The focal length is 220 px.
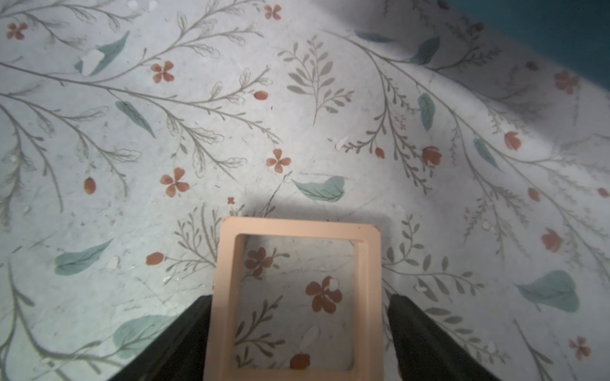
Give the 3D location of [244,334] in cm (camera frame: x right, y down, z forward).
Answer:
(-3.0, 6.5, 10.4)

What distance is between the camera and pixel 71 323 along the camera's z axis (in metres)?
0.10

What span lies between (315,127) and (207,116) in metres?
0.06

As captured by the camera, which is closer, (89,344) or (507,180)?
(89,344)

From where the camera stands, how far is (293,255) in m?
0.11

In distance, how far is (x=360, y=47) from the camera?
13.7 cm

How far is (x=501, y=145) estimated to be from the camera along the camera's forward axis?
0.13 m

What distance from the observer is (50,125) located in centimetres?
11.4

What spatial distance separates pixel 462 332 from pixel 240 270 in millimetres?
117

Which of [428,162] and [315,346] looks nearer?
[315,346]

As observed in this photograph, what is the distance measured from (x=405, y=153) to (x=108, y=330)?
175 mm

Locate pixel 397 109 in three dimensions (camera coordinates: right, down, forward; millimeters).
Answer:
(56, -46, 131)

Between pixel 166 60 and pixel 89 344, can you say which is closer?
pixel 89 344

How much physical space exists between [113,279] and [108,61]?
0.12 metres

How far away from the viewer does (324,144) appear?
0.12m

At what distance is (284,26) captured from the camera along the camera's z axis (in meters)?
0.14

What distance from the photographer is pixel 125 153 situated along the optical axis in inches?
4.52

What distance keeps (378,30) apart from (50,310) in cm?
23.0

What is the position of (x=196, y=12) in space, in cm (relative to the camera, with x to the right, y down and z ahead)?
(-6.9, -10.5, 13.3)

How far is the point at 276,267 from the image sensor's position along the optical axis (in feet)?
0.36
